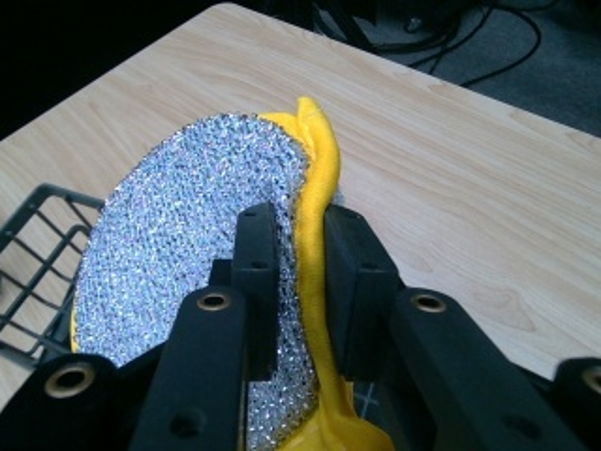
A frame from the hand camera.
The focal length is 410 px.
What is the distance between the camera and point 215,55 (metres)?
0.470
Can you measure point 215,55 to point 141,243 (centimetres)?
40.5
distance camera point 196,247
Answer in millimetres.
116
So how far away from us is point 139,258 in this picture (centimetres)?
12.2
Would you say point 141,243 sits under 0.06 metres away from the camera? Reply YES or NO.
NO
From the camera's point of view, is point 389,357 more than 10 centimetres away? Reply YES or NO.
NO
